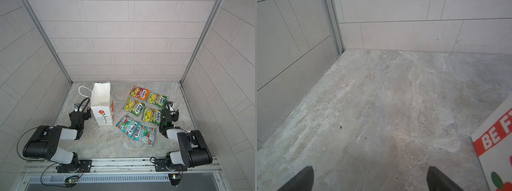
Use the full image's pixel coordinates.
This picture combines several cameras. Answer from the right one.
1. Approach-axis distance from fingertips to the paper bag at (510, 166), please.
19 mm
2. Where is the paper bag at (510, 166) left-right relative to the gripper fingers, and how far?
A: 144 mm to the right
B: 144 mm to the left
A: 144 mm to the right
